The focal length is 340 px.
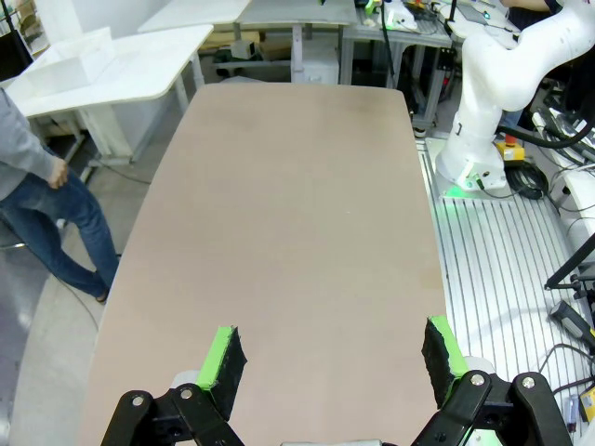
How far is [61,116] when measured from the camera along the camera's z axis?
6.818 feet

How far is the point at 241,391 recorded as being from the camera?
461 mm

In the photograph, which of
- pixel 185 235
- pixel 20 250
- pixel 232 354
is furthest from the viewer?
pixel 20 250

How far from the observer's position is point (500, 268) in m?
0.720

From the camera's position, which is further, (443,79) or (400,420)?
(443,79)

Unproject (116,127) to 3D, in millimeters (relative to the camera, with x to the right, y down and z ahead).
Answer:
(-1189, -673, 1913)

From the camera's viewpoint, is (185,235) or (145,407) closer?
(145,407)

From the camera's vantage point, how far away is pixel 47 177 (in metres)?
0.824

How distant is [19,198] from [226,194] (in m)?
0.761

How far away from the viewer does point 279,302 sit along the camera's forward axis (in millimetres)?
546

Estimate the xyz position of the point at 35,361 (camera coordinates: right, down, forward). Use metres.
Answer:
(-1.368, 0.684, 1.273)

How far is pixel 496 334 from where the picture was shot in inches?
24.81

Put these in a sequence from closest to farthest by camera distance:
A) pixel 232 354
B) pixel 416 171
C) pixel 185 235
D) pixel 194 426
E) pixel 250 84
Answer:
pixel 194 426, pixel 232 354, pixel 185 235, pixel 416 171, pixel 250 84

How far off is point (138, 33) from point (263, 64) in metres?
1.010

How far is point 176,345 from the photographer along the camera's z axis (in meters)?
0.501

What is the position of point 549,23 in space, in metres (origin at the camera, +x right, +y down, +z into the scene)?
(0.544, -0.448, 0.477)

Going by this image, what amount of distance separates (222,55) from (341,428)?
266.1 centimetres

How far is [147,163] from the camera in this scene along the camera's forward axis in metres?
2.066

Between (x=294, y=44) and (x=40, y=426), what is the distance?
100.86 inches

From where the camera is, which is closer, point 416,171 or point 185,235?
point 185,235

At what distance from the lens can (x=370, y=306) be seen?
0.537 metres

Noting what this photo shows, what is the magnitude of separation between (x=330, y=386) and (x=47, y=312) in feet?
5.694

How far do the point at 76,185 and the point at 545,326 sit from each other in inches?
58.13
